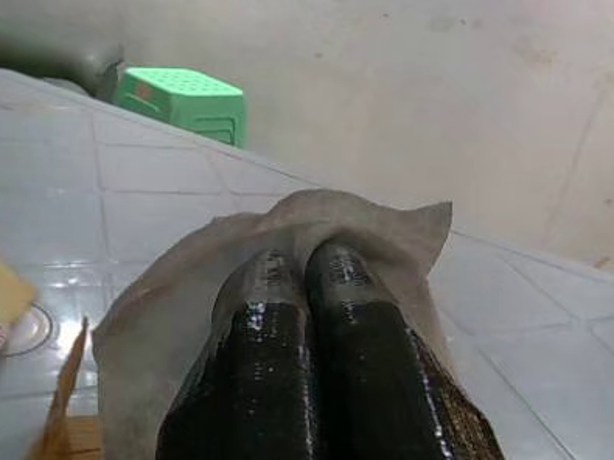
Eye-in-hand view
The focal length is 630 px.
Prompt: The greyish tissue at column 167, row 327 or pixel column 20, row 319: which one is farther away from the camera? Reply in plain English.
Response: Pixel column 20, row 319 lies farther out.

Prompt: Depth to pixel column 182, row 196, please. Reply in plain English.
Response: Pixel column 182, row 196 sits about 0.504 m away.

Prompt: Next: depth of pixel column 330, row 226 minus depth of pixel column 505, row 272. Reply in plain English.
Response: My estimate is -0.414 m.

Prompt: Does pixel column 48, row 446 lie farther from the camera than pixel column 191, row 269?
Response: Yes

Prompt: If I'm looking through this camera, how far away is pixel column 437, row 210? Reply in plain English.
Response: About 0.131 m from the camera.

